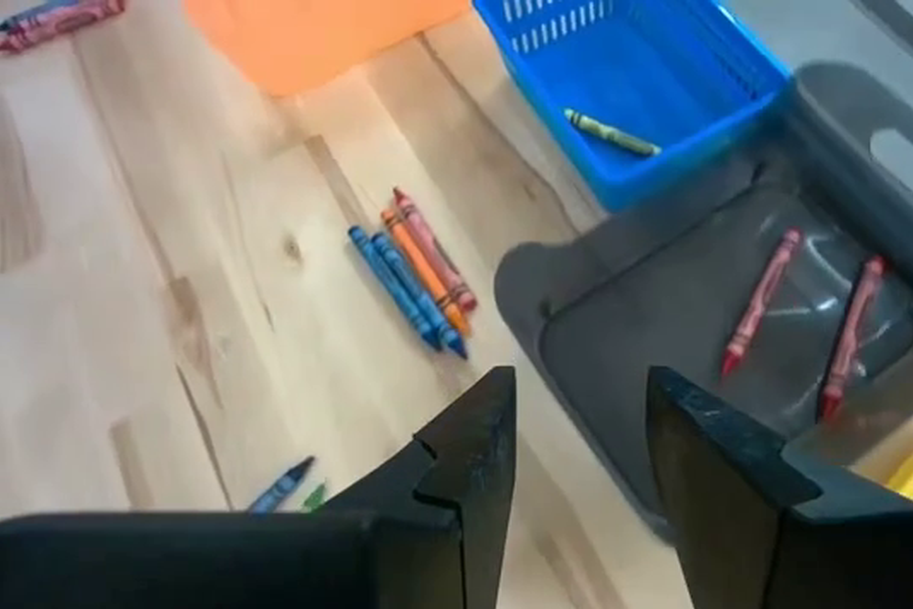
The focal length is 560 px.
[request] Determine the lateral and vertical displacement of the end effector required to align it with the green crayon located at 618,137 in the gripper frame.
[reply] 3.4 centimetres to the right / 3.2 centimetres up
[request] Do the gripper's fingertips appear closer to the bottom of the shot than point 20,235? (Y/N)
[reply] Y
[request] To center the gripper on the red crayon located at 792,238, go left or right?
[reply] right
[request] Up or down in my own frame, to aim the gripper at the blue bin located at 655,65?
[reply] up
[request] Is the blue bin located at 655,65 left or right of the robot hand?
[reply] right
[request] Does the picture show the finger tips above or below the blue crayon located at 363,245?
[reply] below
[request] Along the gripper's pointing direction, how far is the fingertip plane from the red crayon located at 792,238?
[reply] 19.9 centimetres
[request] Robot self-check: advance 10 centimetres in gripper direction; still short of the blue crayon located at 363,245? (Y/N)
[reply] Y
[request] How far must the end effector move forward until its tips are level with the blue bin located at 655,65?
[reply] 28.7 centimetres
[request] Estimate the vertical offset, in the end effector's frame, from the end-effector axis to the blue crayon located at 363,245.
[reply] 2.4 centimetres down
